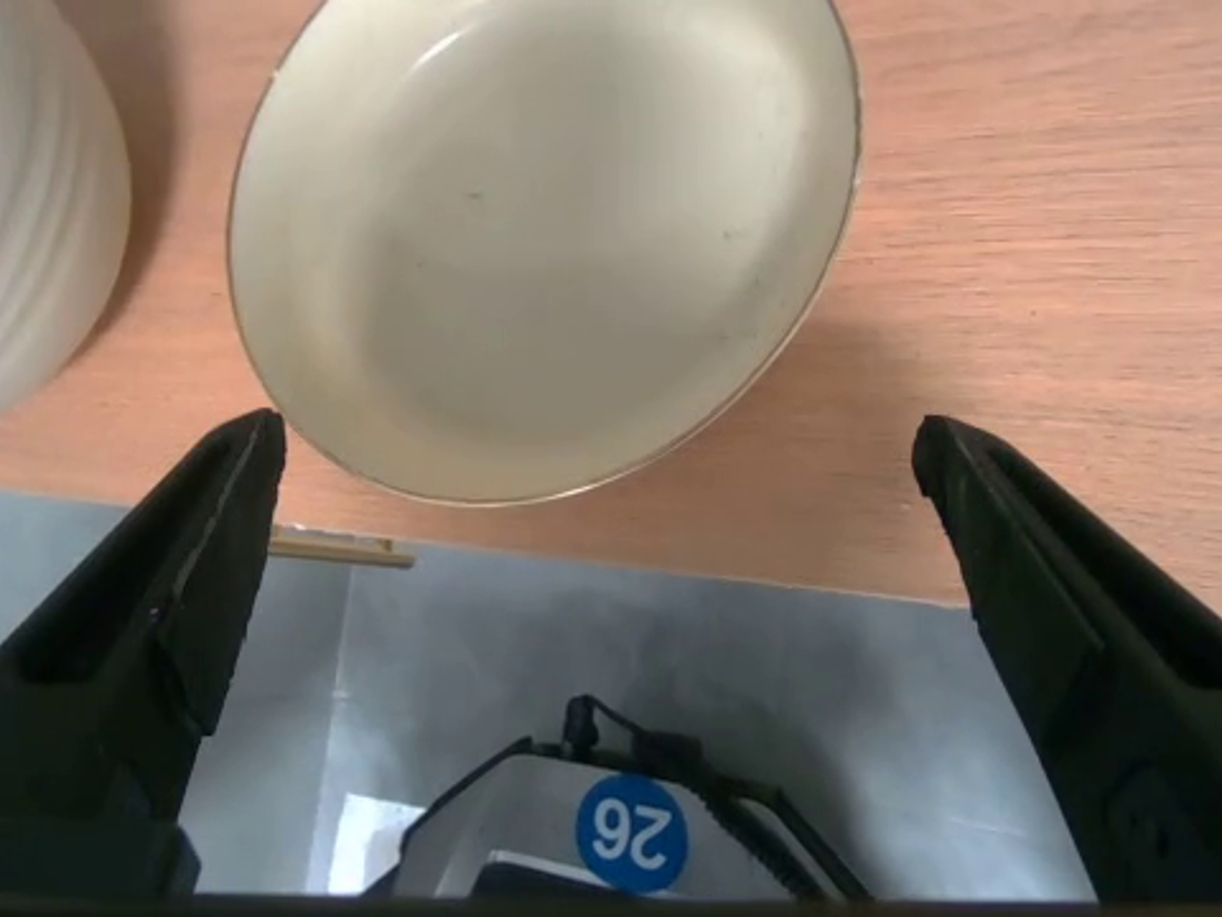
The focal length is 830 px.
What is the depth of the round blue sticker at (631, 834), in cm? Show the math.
True size ≈ 9.9 cm
Endpoints: (576, 834), (686, 834)
Apparent size = 686 - 576 = 110 px
Distance from the camera = focal length · true size / apparent size = 830 · 9.9 / 110 = 74.7 cm
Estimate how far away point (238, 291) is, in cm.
19.9
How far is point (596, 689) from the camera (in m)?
0.97
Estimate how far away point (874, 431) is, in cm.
17.6
